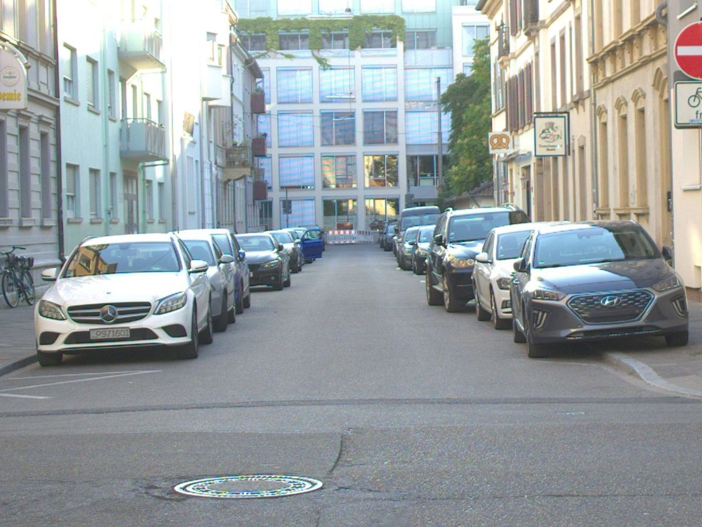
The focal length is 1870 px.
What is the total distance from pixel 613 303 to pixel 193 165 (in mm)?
47774

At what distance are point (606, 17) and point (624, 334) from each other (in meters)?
22.5

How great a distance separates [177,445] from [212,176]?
60825mm

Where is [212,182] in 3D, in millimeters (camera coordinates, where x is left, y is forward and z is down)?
(5355, 72789, -3122)

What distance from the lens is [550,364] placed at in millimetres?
19996

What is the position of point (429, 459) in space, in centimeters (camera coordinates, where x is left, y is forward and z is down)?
(-47, 1126, 117)

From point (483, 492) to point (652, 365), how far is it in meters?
9.18

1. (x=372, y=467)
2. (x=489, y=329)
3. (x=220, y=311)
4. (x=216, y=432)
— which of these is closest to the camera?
(x=372, y=467)

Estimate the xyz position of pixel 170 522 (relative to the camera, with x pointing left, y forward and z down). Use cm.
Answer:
(87, 908, 124)

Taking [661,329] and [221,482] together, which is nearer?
[221,482]

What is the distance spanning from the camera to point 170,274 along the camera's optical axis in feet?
72.2

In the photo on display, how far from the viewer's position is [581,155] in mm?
48521

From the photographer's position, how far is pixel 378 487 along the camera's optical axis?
9857 mm

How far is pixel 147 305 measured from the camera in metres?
21.1

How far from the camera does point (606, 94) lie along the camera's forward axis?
41.7 m

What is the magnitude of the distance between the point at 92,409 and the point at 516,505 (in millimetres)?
7371

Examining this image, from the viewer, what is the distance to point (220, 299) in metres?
22.6

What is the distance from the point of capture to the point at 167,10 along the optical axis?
60998 mm

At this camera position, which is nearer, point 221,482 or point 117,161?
point 221,482

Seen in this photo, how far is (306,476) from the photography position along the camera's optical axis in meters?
10.5

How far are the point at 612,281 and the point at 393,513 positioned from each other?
37.7ft

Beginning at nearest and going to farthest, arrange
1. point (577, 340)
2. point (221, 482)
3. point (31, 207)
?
point (221, 482) → point (577, 340) → point (31, 207)
